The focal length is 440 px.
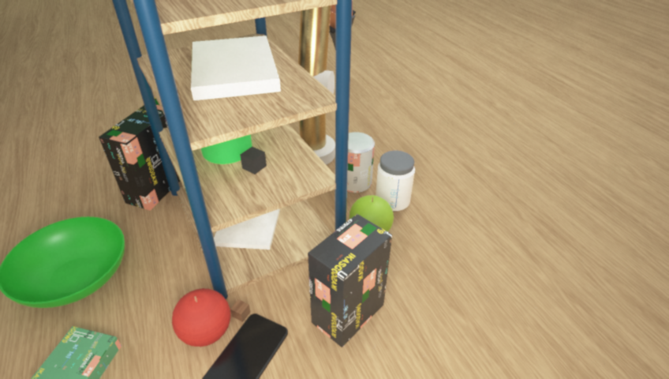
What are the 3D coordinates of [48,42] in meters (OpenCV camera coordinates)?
(-1.019, -0.524, 1.572)

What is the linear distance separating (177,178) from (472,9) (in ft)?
4.84

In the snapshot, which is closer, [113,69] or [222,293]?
[222,293]

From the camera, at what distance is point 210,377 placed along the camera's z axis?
0.62 metres

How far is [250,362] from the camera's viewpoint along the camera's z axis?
63.6 centimetres

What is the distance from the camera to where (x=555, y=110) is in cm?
120.9

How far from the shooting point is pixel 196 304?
630mm

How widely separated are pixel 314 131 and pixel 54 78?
926 mm

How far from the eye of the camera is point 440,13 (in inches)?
71.46

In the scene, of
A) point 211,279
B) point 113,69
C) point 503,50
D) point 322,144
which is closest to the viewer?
point 211,279

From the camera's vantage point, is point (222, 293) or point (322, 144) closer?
point (222, 293)

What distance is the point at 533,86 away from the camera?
4.330ft

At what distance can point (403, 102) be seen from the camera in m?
1.24

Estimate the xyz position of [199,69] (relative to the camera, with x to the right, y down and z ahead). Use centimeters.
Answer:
(-20.1, -18.0, 66.0)

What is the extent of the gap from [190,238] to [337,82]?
0.43 meters

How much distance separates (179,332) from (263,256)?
206mm

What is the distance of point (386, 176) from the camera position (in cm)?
84.2
